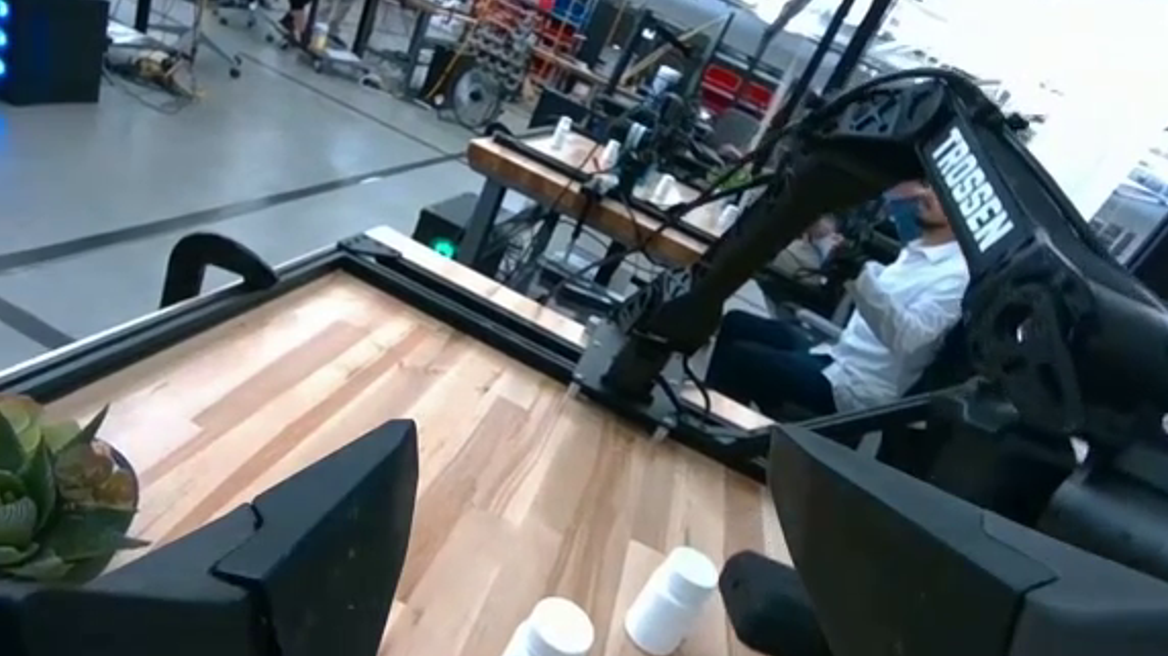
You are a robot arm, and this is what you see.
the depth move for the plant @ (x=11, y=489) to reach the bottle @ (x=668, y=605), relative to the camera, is farther
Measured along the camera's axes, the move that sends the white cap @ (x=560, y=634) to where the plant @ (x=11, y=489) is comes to 22.9 centimeters left, 9.8 centimeters up and 8.9 centimeters back.
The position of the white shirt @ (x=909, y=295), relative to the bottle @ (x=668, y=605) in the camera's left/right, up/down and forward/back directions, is 96.3 centimeters right, 31.8 centimeters up and 143.2 centimeters forward.
